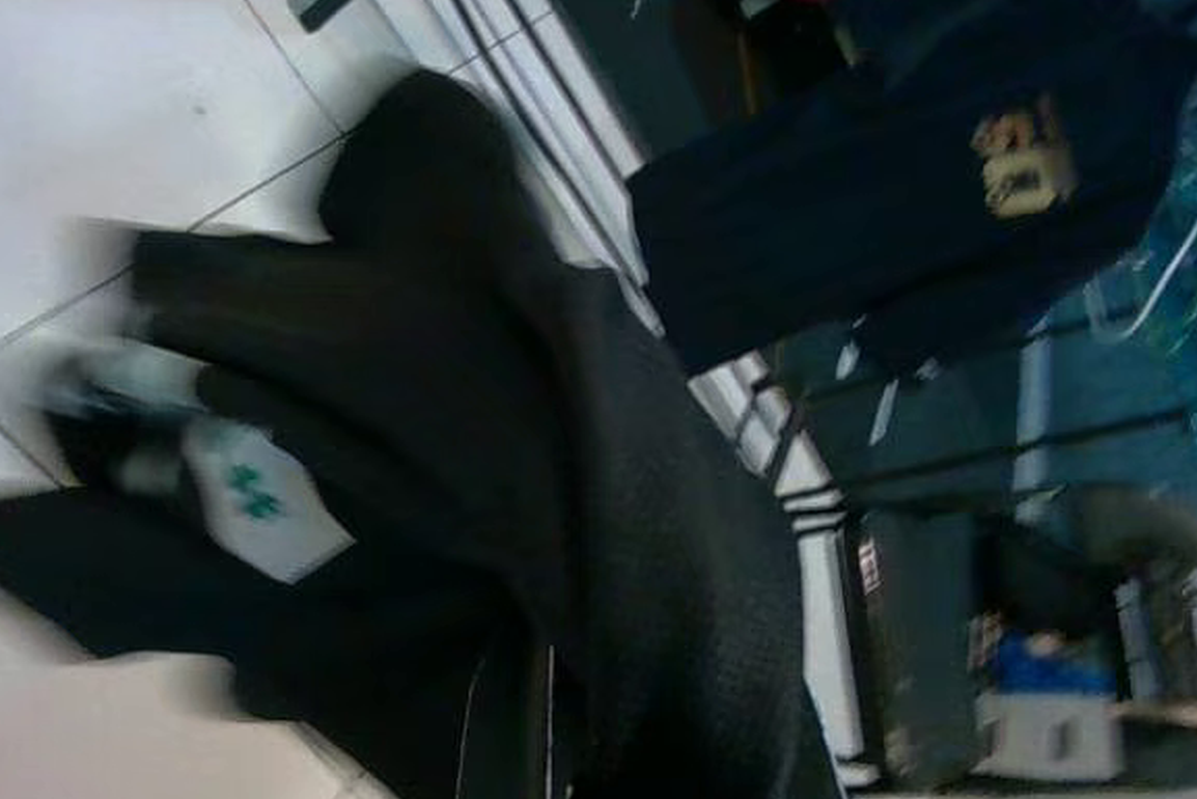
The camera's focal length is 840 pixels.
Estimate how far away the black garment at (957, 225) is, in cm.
101.2
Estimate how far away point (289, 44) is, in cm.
96.1
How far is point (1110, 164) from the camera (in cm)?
89.3
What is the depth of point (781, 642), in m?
0.068
